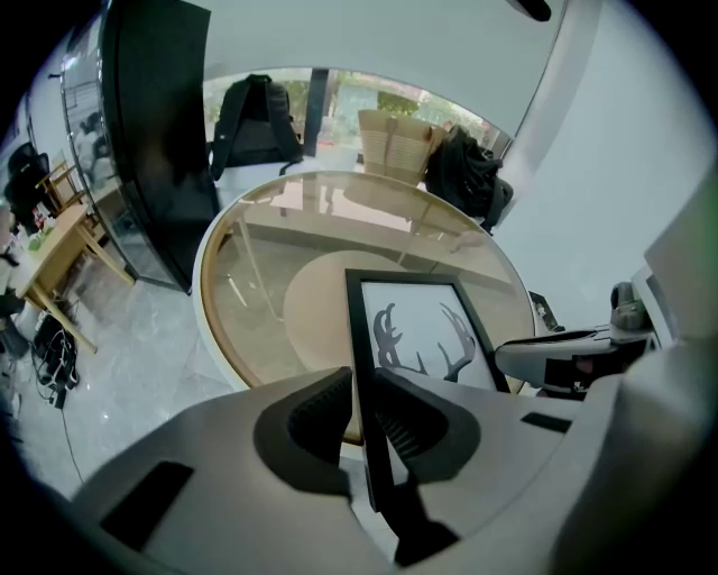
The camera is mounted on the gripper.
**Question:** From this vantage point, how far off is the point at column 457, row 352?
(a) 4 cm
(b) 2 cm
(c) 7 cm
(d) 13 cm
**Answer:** d

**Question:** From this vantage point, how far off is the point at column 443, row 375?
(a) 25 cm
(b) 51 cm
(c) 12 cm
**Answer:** c

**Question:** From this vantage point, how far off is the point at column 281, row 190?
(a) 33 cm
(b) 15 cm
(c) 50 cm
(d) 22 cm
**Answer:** a

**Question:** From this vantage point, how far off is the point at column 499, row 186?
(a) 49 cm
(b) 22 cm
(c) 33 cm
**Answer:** a

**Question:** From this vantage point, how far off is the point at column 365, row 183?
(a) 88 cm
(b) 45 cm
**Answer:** b

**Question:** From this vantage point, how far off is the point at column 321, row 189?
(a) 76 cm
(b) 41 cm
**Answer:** b

